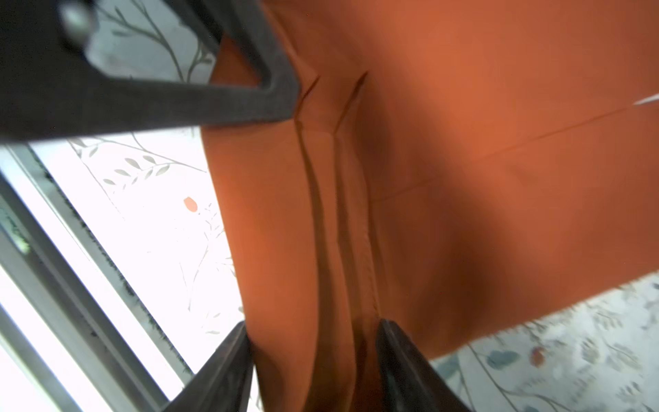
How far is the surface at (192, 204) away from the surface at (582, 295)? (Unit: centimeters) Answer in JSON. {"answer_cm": 22.9}
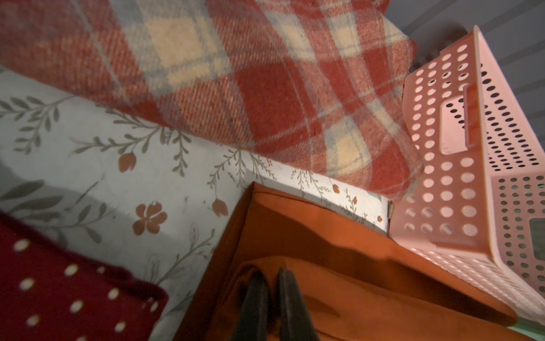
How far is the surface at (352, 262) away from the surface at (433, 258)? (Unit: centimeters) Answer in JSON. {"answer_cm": 9.7}
